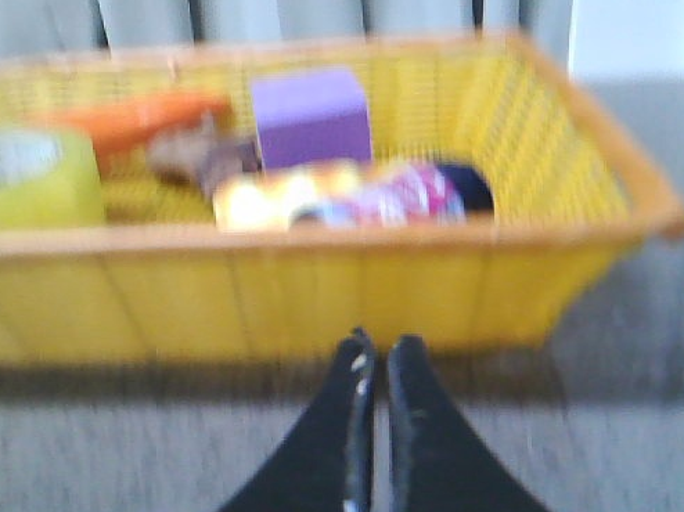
Would turning the camera right swing it away from or toward the yellow basket located at (155,285)? Return JSON.
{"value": "away from"}
If the camera pans left, does the tape located at (24,188) leave the frame later or earlier than whatever is at the centre right now? Return JSON.
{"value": "later"}
